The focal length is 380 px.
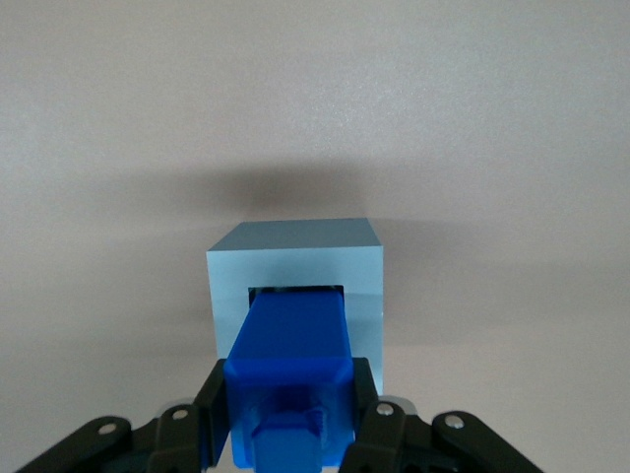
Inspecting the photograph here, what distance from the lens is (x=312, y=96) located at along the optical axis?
250 millimetres

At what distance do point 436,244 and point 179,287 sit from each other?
19.0 centimetres

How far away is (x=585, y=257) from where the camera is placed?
10.64 inches

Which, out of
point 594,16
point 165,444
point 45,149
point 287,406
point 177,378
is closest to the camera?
point 165,444

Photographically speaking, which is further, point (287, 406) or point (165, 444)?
point (287, 406)

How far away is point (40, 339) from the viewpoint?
29.3 cm

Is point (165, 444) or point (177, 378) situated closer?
point (165, 444)

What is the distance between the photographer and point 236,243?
0.688 ft

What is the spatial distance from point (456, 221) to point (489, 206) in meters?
0.025

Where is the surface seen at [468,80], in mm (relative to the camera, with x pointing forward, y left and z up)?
(245, -97, 102)

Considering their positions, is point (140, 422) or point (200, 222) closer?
point (200, 222)

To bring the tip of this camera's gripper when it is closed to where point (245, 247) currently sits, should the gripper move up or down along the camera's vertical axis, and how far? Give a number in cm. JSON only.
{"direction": "up", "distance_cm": 4.8}

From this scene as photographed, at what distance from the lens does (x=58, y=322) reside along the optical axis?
29.0 centimetres

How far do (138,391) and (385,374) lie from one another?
197 millimetres

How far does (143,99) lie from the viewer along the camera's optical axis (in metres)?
0.252

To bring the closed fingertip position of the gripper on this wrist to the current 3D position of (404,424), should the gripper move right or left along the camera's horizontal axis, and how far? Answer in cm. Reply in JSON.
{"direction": "right", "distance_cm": 3.2}

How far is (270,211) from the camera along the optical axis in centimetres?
26.8

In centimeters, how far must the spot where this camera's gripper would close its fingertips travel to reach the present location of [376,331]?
6.2

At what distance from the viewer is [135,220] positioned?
271 millimetres

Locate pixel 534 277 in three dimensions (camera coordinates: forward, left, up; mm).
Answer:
(274, -156, -29)

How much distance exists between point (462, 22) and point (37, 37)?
0.273 m

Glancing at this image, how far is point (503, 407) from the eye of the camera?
0.299m

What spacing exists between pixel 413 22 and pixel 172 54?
15.7 cm

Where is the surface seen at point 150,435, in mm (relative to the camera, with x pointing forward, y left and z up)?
(101, 45, -53)

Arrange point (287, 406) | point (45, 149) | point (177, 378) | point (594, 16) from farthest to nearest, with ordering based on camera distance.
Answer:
point (177, 378) > point (45, 149) > point (594, 16) > point (287, 406)

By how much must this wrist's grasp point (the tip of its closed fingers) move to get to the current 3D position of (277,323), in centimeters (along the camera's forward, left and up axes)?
(0.8, 0.8, 1.6)

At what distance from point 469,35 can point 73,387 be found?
0.390 meters
